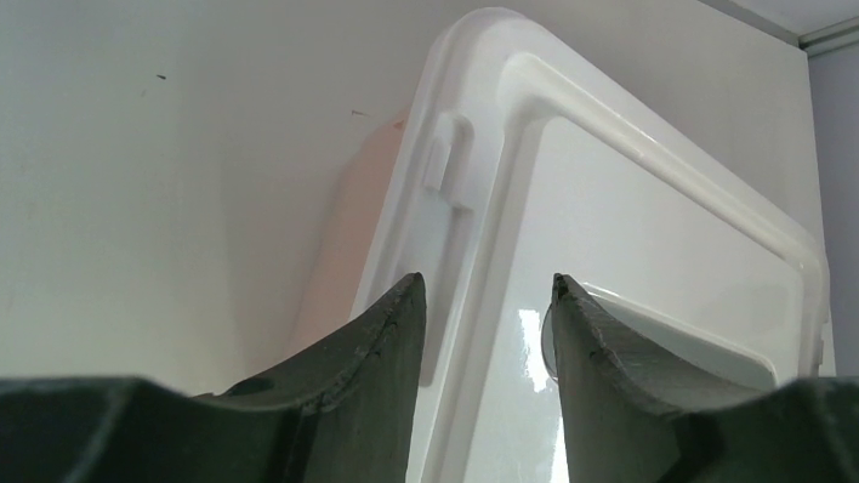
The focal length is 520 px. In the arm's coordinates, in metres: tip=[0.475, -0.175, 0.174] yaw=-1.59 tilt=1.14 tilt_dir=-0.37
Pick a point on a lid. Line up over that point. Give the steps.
Lid: pixel (551, 183)
Going straight down, the gripper lands at: (459, 285)
Offset right in the picture ≈ 0.034 m
Offset up in the picture ≈ 0.035 m
Picture right, in the arm's axes = (cos(yaw), sin(yaw)) = (cos(-1.59), sin(-1.59)) = (-0.019, -1.000)
Picture up, in the arm's axes = (-sin(yaw), cos(yaw)) = (1.000, -0.019)
Move = offset right * picture right + offset up * picture up = 0.034 * (-0.019, -1.000) + 0.035 * (1.000, -0.019) = (0.034, -0.035) m
Target = tip + move = (0.475, -0.175) + (0.034, -0.035) = (0.509, -0.210) m
Length of the move = sqrt(0.034^2 + (-0.035)^2) = 0.049 m
Lined up to begin with (within 0.02 m)? 0.049 >= 0.02, so no
